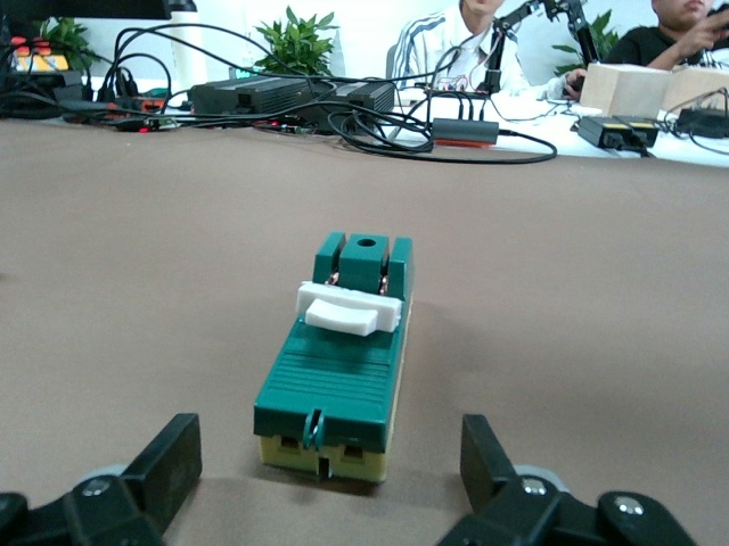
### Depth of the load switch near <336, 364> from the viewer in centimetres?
15.5 centimetres

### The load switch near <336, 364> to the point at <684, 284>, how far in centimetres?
24.2 centimetres

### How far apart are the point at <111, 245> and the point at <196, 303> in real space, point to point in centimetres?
11.2 centimetres

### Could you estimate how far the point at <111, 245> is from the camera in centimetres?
30.6 centimetres

